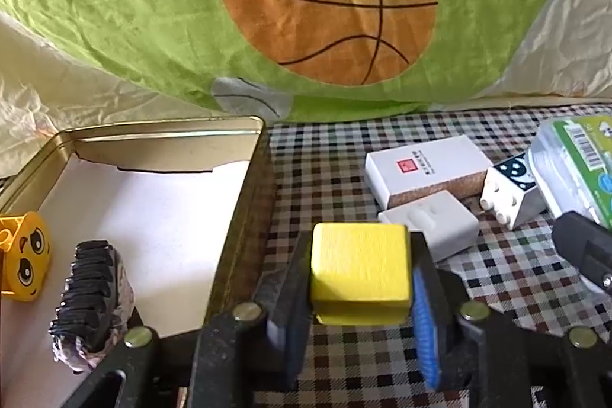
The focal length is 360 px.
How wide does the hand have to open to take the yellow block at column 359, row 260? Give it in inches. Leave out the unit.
1.1
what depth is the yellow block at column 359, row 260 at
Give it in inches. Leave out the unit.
3.9
